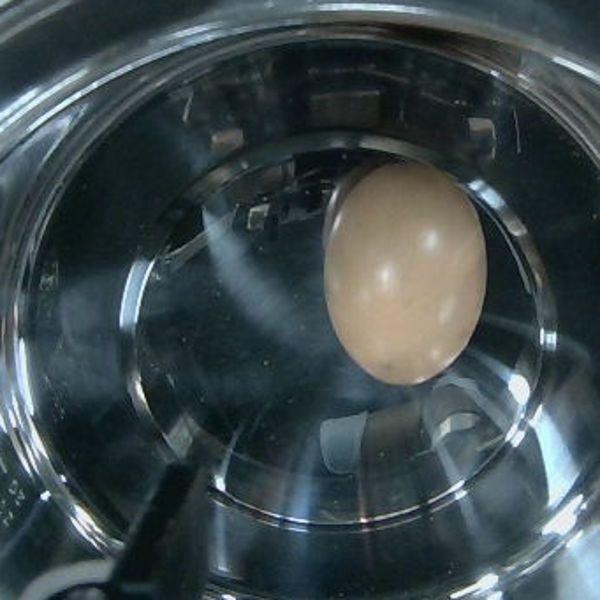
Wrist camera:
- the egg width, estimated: 5 cm.
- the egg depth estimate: 24 cm.
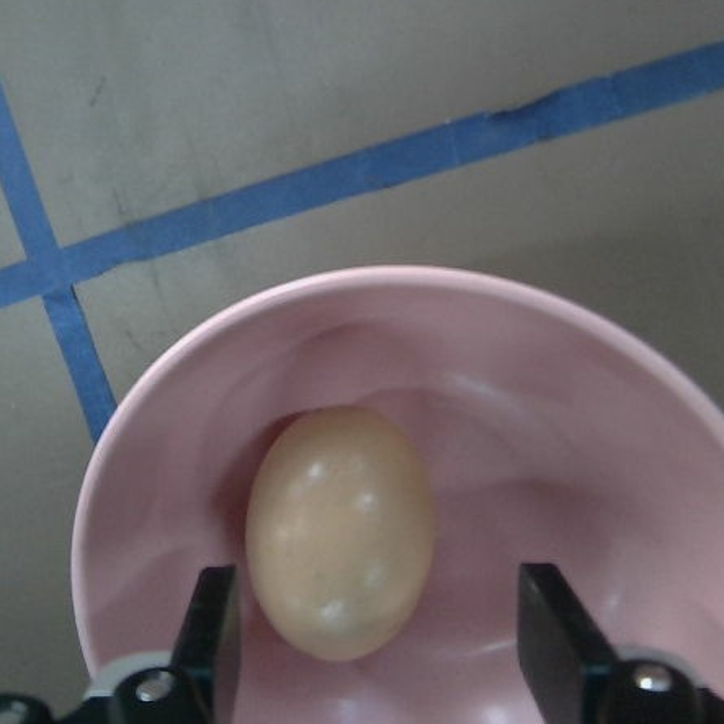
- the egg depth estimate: 16 cm.
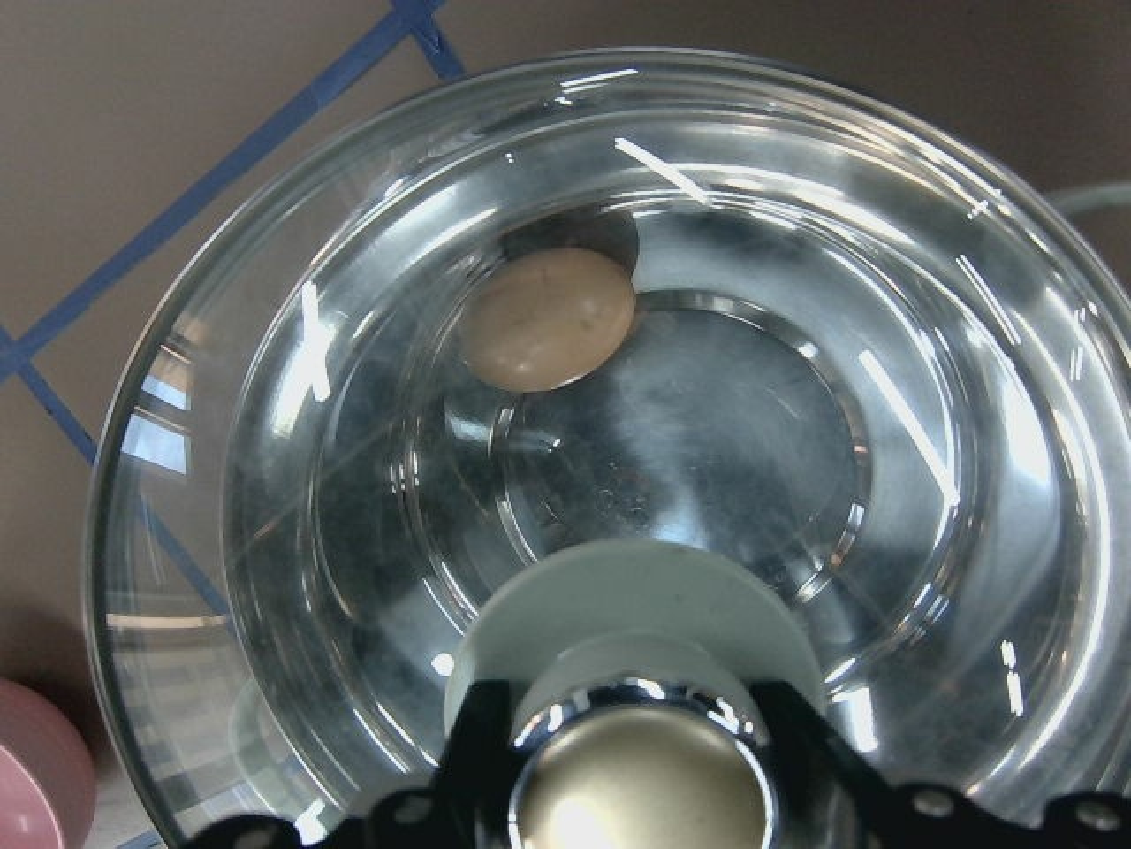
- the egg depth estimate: 25 cm.
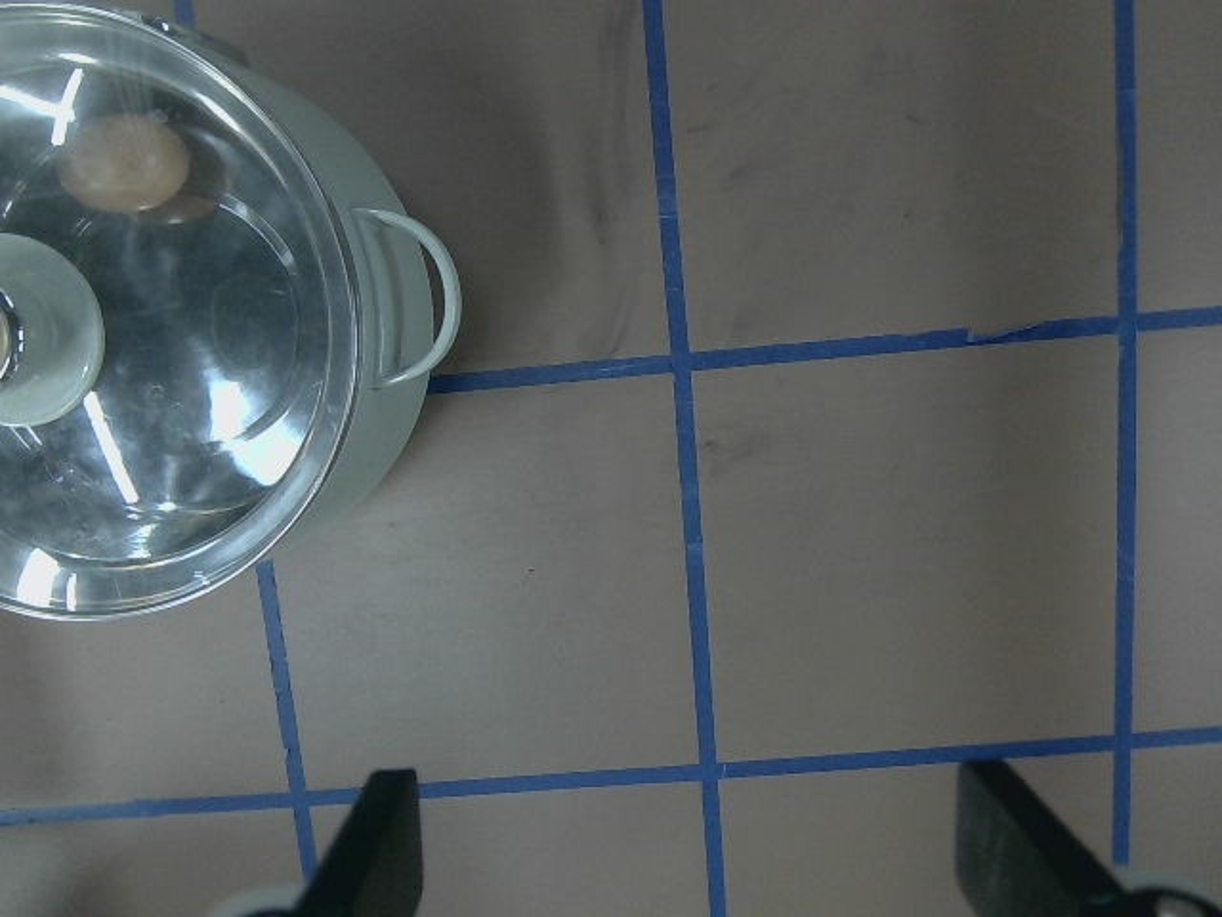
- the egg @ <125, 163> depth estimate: 40 cm.
